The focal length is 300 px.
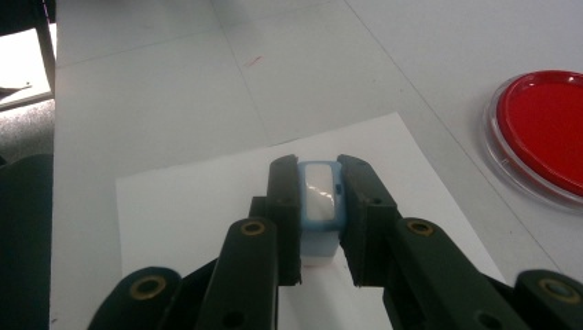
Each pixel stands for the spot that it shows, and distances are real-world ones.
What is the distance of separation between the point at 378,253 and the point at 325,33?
0.166 meters

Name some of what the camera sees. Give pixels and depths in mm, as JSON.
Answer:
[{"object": "light-blue stamp", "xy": [318, 201], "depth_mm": 87}]

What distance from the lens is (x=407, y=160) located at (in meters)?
0.151

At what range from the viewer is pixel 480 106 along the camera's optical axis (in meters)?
0.168

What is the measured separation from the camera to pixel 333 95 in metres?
0.173

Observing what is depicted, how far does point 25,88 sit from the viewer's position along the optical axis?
41.41 inches

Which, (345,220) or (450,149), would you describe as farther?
(450,149)

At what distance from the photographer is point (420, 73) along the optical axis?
181mm

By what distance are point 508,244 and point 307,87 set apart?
0.126m

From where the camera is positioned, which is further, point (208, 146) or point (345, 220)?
point (208, 146)

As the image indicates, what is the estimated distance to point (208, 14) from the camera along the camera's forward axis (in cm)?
21.0

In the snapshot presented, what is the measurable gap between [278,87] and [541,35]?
0.179m

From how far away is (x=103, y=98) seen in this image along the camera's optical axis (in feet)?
0.566

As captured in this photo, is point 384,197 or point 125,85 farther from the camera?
point 125,85

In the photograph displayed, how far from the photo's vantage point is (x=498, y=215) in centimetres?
13.7

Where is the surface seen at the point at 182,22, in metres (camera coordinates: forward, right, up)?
(0.206, -0.075, 0.098)

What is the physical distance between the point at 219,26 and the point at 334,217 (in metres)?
0.173

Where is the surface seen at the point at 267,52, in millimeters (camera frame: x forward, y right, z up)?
(190, -15, 71)
